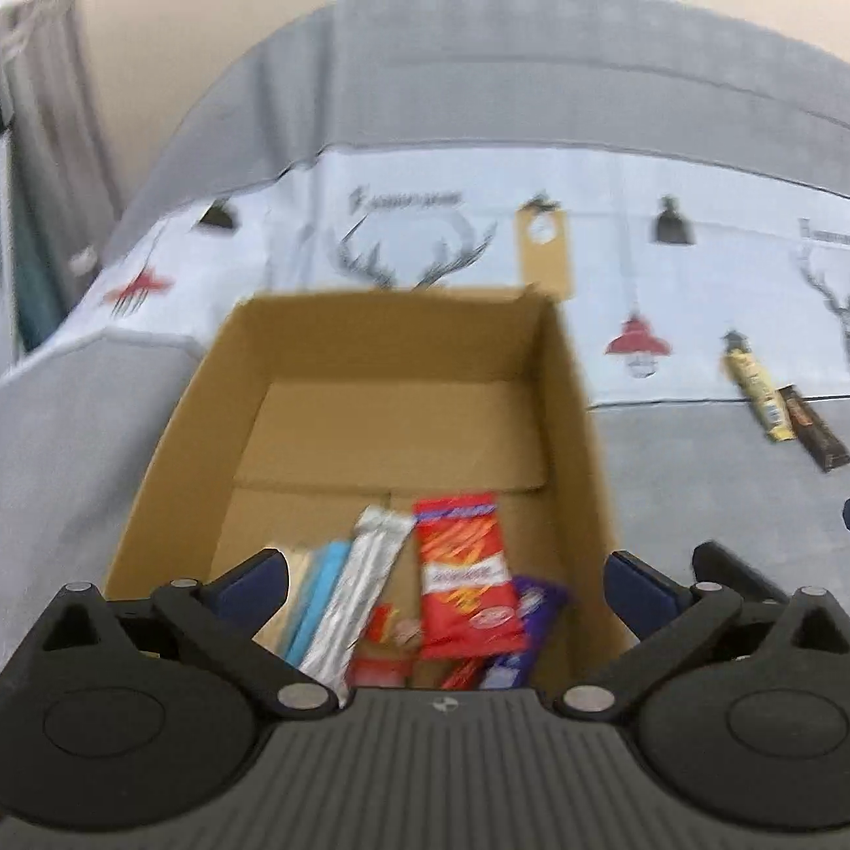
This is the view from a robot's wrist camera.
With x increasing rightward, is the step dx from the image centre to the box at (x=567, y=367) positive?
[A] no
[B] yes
B
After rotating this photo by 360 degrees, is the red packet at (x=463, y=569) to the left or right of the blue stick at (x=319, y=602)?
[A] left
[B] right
B
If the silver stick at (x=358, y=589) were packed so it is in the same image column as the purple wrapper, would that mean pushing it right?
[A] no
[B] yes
B
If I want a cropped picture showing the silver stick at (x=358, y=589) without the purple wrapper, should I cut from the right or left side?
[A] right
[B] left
A
